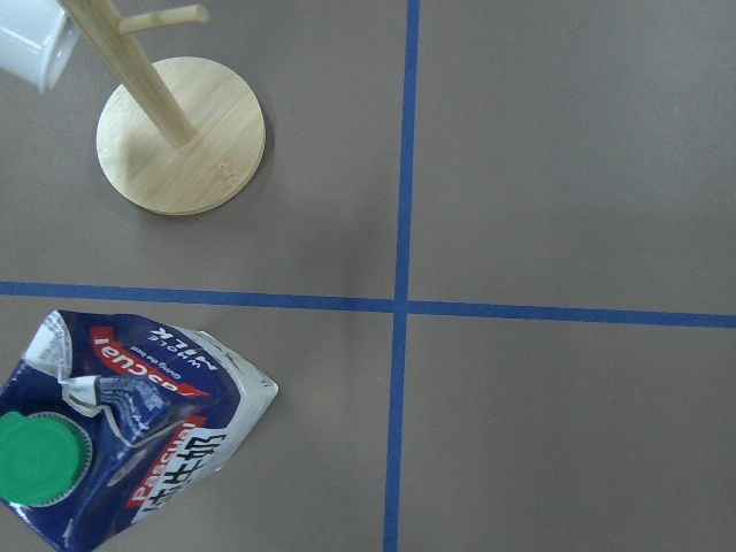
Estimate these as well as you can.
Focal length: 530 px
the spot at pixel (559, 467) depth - 15.1 in.
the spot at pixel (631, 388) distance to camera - 15.5 in.
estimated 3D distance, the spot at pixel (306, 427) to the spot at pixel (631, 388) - 9.5 in.
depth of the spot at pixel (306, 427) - 15.2 in.
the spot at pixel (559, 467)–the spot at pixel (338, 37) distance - 14.8 in.
